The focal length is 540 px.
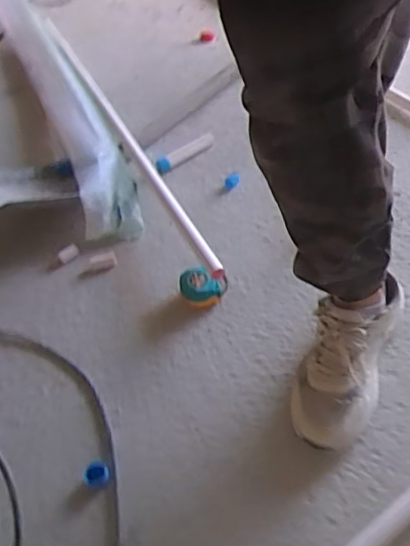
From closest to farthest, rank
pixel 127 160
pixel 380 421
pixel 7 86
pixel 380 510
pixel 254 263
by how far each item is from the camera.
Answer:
pixel 380 510, pixel 380 421, pixel 254 263, pixel 127 160, pixel 7 86

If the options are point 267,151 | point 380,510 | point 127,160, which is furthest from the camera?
point 127,160

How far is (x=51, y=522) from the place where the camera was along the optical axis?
2.290ft

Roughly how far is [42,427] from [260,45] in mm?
612

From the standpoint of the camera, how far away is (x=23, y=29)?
61.35 inches

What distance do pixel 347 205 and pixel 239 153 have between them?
635 millimetres

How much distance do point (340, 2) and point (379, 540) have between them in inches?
22.55

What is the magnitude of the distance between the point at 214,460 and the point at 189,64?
3.627 feet

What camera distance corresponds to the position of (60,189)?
106.8 cm

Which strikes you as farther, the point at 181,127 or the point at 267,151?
the point at 181,127

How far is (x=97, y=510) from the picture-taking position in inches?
28.05

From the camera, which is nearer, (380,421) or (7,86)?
(380,421)

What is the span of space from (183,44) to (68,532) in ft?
4.241

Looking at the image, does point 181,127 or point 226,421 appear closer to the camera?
point 226,421

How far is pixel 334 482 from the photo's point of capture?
0.668 meters

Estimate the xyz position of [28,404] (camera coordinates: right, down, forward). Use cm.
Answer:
(-25.6, 19.6, 83.6)

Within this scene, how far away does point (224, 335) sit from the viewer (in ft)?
2.771

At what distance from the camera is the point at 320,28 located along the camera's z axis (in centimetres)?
43.0

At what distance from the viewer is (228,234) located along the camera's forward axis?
995 mm

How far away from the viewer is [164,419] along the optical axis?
76.2 cm

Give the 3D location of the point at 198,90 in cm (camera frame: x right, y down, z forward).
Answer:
(-1.0, -44.3, 135.2)

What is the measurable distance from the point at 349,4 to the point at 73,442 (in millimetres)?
656

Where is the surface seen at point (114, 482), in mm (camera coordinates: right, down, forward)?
(-116, 278, 724)
